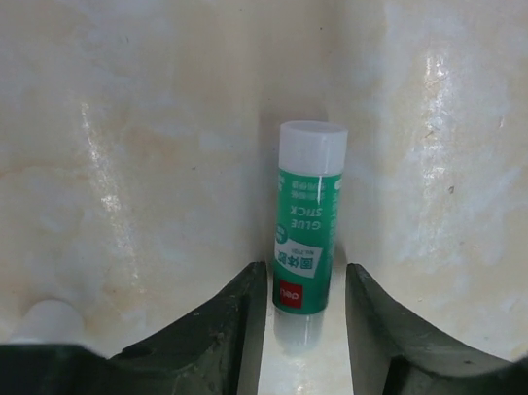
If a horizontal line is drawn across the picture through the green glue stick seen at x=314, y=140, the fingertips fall below it.
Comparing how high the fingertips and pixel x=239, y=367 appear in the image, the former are higher.
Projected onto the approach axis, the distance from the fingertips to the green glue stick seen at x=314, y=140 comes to 1.3 cm.
